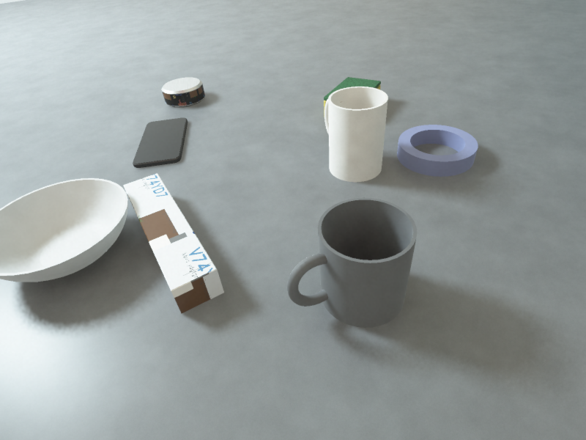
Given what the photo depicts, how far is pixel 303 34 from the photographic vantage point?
113.3cm

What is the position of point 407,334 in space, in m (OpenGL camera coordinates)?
(0.103, -0.103, -0.333)

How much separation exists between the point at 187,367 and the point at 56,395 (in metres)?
0.11

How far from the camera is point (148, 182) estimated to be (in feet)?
1.61

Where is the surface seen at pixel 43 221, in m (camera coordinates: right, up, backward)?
(-0.321, -0.002, -0.476)

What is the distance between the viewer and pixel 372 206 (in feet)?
1.14

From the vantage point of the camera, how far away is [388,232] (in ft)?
1.18

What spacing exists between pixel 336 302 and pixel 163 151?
42.2cm

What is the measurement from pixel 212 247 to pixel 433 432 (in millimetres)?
289

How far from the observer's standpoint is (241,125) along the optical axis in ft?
2.24

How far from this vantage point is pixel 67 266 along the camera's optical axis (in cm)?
37.6

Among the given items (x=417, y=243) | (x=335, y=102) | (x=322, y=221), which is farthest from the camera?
(x=335, y=102)

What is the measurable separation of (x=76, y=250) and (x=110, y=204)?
0.07 m

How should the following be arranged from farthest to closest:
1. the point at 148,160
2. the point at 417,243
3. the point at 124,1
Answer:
the point at 124,1 > the point at 148,160 > the point at 417,243

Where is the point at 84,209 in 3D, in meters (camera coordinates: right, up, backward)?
(-0.277, 0.014, -0.491)

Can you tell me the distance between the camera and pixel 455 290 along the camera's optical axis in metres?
0.37

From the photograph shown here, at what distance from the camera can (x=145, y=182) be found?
19.36 inches

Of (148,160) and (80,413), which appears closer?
(80,413)

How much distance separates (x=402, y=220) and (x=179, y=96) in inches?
23.18

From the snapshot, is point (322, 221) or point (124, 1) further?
point (124, 1)

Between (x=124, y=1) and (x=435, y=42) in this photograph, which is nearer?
(x=435, y=42)

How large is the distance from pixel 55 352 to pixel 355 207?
1.030 feet

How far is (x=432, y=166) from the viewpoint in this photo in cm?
50.7
